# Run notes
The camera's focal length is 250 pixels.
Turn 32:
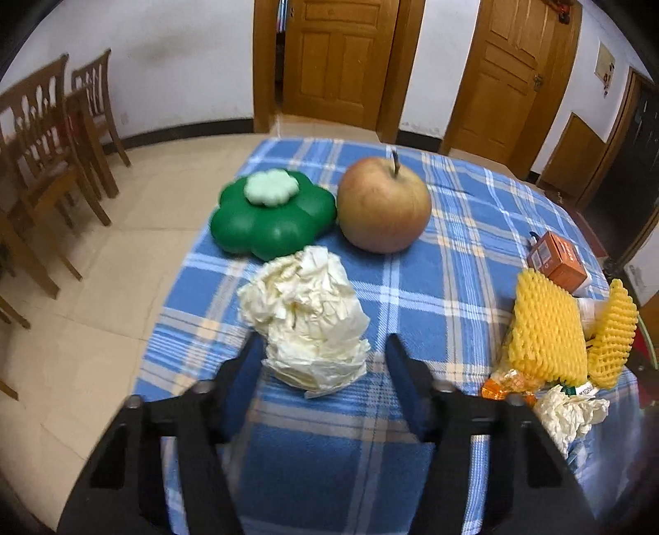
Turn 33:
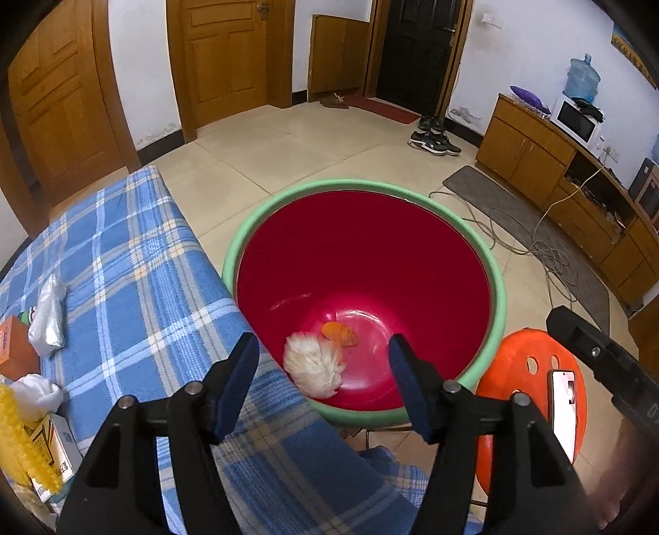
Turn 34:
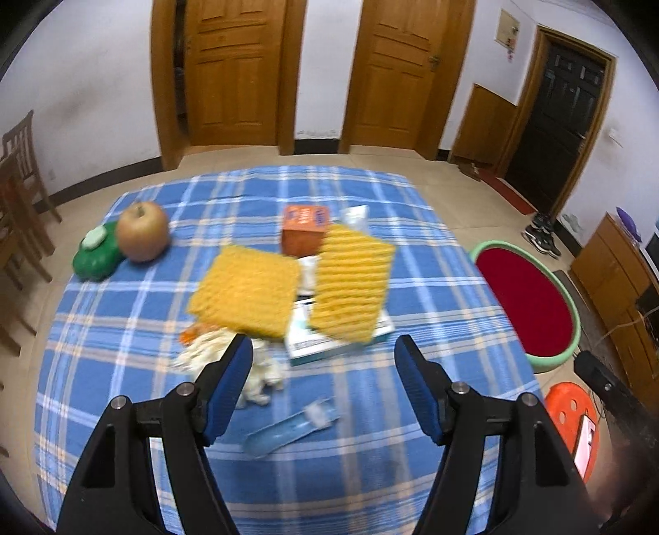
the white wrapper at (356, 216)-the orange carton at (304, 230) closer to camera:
orange carton
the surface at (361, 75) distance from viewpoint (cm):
139.1
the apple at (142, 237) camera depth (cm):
21.2
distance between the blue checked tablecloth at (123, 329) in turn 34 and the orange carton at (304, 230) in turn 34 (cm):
21.0
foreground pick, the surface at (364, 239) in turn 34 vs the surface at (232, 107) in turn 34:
surface at (364, 239) in turn 34
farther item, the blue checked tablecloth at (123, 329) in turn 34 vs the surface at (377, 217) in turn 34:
surface at (377, 217) in turn 34
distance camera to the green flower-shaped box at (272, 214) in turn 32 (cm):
16.2
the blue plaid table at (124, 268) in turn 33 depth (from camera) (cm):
16.7
